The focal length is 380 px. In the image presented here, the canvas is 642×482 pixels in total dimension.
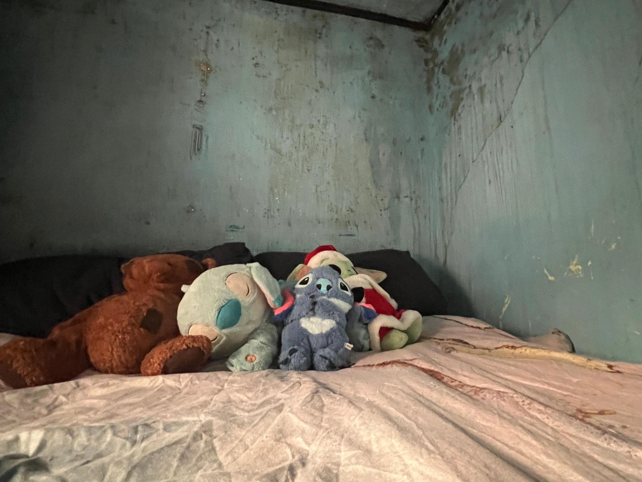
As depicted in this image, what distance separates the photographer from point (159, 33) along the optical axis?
6.44 feet

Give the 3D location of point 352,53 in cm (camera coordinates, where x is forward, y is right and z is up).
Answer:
(222, 19, 109)

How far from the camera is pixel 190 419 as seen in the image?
1.93 ft

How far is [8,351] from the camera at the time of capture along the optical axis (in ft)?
2.75

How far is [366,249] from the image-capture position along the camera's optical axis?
203 cm

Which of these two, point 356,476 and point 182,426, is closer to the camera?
point 356,476

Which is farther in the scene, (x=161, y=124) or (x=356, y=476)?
(x=161, y=124)

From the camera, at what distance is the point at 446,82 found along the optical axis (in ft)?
6.82

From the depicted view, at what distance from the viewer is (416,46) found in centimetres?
233

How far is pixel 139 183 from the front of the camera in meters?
1.83

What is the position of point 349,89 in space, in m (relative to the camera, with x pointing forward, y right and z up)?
(2.17, 0.16, 0.86)

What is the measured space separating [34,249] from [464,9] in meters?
2.35

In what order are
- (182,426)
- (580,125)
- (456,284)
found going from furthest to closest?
(456,284)
(580,125)
(182,426)

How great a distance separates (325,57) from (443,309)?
153 centimetres

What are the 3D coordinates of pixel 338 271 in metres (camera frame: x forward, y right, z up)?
(1.22, 0.06, -0.10)

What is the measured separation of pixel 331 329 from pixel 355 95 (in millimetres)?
1614

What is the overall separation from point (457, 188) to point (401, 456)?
1671 millimetres

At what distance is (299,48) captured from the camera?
7.03 feet

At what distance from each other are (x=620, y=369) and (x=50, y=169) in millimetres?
2186

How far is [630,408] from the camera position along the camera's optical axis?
620 millimetres

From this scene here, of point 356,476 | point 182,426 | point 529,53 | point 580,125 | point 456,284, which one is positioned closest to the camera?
point 356,476

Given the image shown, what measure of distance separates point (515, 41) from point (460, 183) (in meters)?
0.64

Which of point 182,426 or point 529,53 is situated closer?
point 182,426
